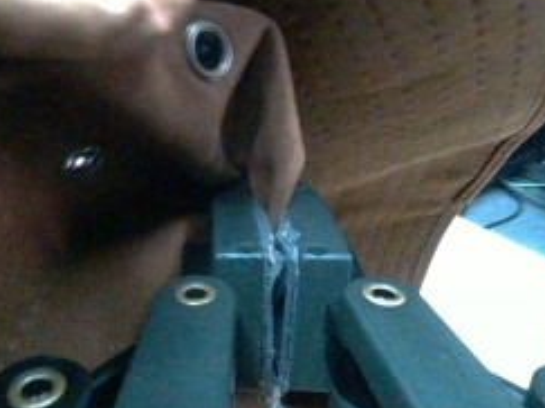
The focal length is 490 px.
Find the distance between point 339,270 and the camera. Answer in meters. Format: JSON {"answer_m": 0.086}
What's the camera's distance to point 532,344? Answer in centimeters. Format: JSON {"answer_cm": 44.9}
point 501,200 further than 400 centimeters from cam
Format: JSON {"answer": false}
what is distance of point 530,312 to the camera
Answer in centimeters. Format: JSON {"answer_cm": 48.5}
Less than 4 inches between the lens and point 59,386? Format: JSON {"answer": true}
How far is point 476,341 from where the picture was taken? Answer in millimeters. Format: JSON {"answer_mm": 448}
